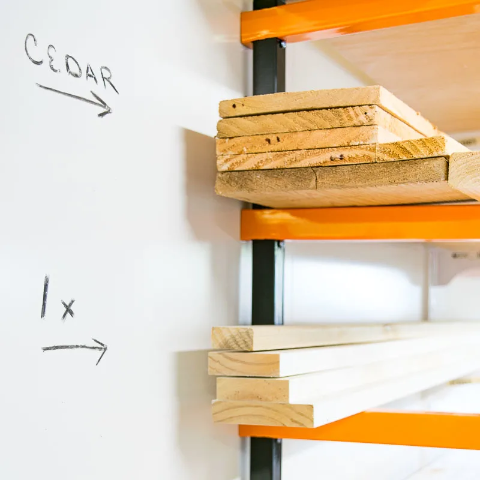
Operator: Estimate the physical length of the board end cut at pixel <262, 413> from the picture.
[A] 8.0 cm [B] 5.0 cm
Robot: A
Operator: Between the rough cedar plank at pixel <343, 184> and the board end cut at pixel <262, 413>, how far is it?
[A] 34.7 cm [B] 19.3 cm
Robot: B
Operator: What's the distance from my viewpoint to the board end cut at pixel <262, 413>?
[A] 88.2 cm [B] 179.8 cm
Robot: A
Operator: Depth estimate for the rough cedar plank at pixel <343, 184>, please.
[A] 86.1 cm [B] 54.6 cm
Robot: A
